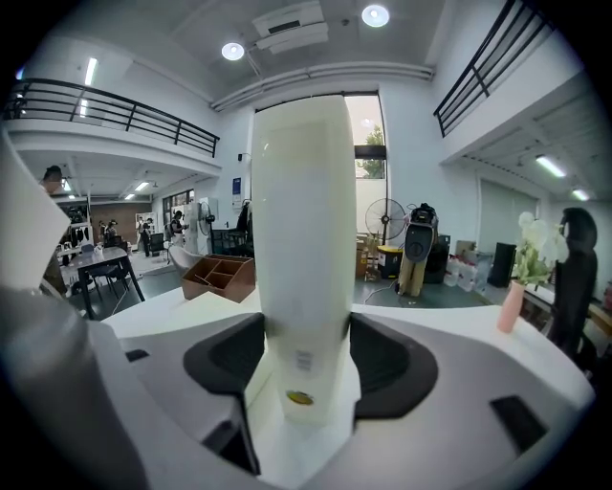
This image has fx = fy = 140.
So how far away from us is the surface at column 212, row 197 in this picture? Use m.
3.946 meters.

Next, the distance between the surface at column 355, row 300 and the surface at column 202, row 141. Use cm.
540.6 centimeters.

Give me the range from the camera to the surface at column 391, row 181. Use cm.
262.2 centimeters.

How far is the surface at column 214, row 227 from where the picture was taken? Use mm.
3982 millimeters.

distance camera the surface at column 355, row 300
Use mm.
1771 millimeters.

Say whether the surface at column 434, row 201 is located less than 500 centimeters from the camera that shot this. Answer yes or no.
Yes.

